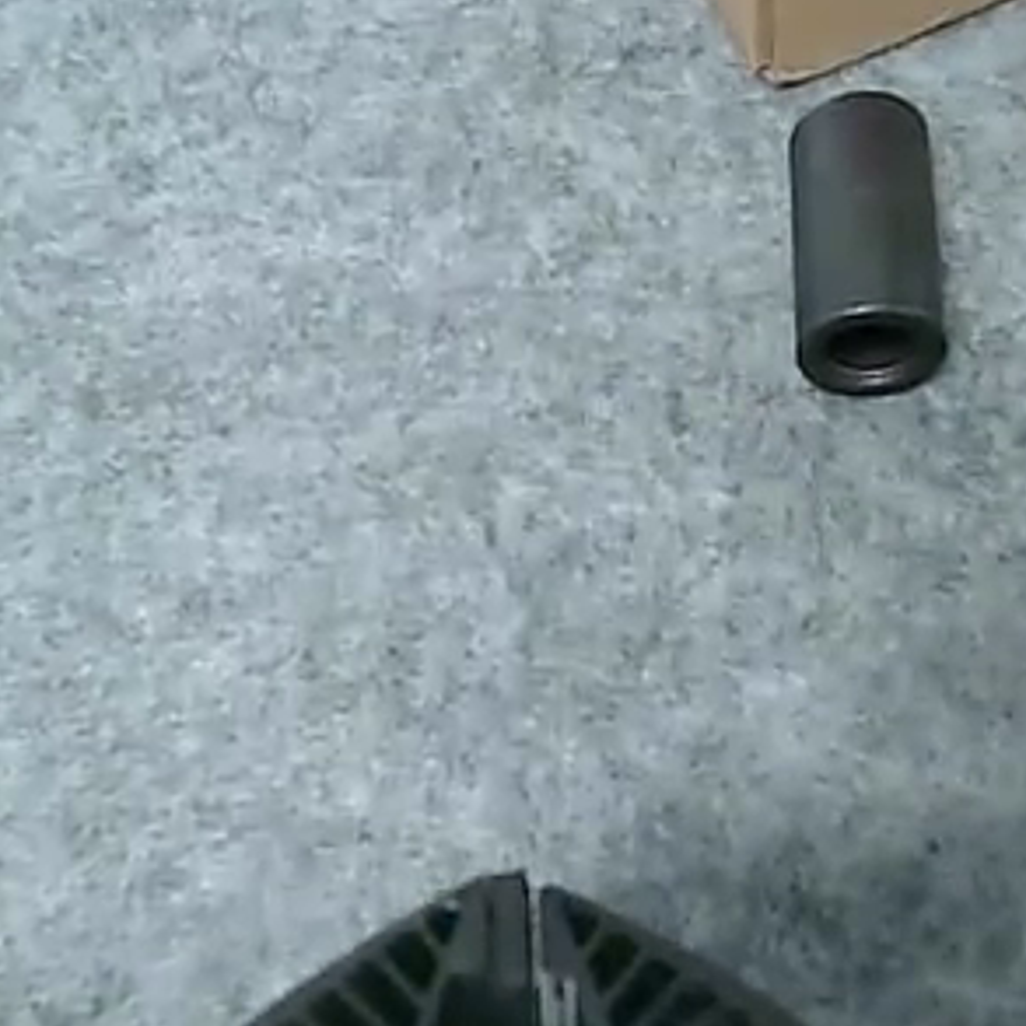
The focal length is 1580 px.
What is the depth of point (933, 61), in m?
0.22
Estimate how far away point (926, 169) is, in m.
0.20
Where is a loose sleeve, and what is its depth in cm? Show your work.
Pixel: (870, 239)
Endpoints: (859, 92), (874, 393)
Size in pixels = √((874 − 859)² + (393 − 92)²) = 301 px
Physical size ≈ 3.8 cm
Depth = focal length × physical size / size in pixels = 1580 × 3.8 / 301 = 19.9 cm
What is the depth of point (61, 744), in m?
0.19
